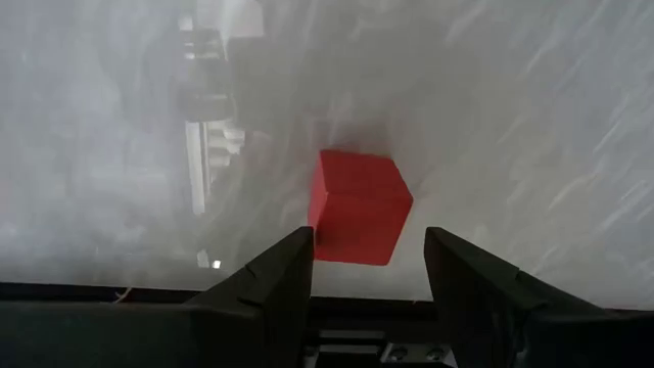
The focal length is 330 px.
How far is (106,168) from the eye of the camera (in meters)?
0.124

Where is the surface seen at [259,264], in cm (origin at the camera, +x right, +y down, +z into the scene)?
(-1.7, 1.8, 7.8)

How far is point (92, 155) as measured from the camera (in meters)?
0.121

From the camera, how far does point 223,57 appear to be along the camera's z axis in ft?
0.349

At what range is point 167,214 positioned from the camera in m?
0.137

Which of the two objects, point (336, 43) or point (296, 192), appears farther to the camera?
point (296, 192)

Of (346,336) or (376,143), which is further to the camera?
(346,336)

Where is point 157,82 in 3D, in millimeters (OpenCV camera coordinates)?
(-57, -35, 109)

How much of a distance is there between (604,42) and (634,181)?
0.077 m

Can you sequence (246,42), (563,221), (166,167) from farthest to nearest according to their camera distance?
(563,221)
(166,167)
(246,42)

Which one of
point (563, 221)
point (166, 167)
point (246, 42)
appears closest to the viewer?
point (246, 42)

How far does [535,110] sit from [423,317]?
11.4 cm

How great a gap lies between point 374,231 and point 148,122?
3.44 inches

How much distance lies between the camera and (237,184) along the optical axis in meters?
0.133

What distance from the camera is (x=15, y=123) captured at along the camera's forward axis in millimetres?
112

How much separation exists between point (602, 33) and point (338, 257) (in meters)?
0.119

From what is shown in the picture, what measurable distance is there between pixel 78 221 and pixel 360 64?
13.0 centimetres

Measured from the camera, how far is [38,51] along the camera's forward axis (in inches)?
3.96

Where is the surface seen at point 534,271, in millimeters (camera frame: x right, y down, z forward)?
(112, 46, 179)

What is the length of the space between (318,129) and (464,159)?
6.2cm

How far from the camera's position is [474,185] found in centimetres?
14.3

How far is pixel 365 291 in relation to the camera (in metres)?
0.173

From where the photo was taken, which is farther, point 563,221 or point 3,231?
point 563,221
